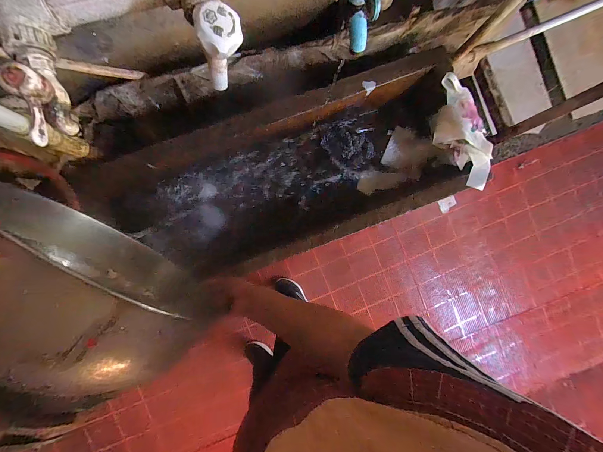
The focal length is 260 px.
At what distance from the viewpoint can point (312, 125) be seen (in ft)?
2.392

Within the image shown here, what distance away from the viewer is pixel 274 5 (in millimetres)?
621

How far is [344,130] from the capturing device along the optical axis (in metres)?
0.768

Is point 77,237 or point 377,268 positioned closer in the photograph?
point 77,237

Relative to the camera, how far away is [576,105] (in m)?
0.676

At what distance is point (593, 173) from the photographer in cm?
136.0

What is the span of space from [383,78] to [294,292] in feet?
3.009

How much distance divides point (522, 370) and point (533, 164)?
1200 millimetres

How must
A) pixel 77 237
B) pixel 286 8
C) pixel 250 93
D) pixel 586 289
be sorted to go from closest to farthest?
pixel 77 237, pixel 286 8, pixel 250 93, pixel 586 289

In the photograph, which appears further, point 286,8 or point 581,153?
point 581,153

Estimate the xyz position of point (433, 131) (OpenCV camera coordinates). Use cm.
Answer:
(37.1, -26.5, 71.8)

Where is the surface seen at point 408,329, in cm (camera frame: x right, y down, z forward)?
(13.2, 12.7, 31.4)

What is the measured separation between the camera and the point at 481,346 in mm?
1419

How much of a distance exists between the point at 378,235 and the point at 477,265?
568 mm

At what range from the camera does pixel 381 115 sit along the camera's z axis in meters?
0.772

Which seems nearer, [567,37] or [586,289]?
[567,37]

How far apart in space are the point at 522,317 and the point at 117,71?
85.17 inches

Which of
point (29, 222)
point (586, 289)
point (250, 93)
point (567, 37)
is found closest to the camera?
point (29, 222)

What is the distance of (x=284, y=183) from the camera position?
77.4cm

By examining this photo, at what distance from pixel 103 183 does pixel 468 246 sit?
1.573 m

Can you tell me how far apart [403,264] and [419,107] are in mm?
821

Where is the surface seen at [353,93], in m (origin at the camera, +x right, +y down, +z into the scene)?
(0.138, -0.354, 0.680)

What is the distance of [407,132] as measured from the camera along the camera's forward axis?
0.776m
